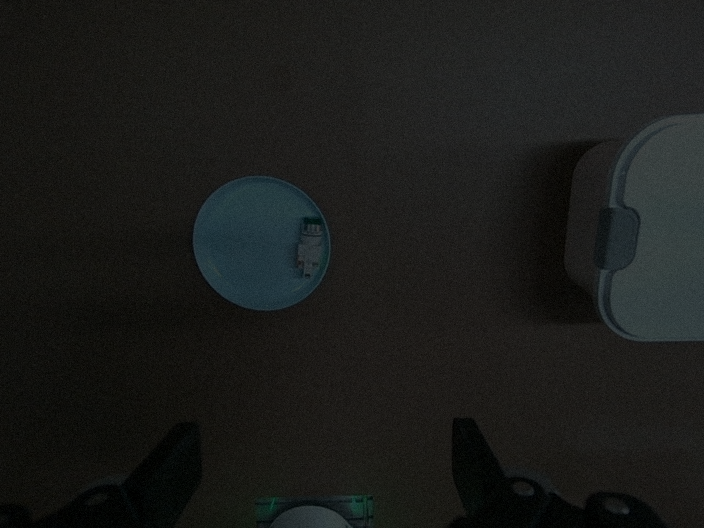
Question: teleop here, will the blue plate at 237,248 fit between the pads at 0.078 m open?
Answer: no

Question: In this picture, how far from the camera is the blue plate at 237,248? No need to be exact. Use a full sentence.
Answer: The blue plate at 237,248 sits 0.59 m from the camera.

